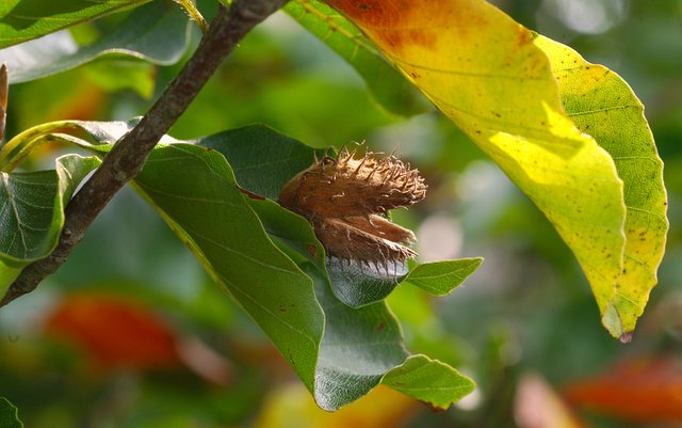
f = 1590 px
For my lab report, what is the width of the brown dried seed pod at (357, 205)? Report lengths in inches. 0.6 inches
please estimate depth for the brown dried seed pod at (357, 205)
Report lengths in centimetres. Looks like 23.2 centimetres.
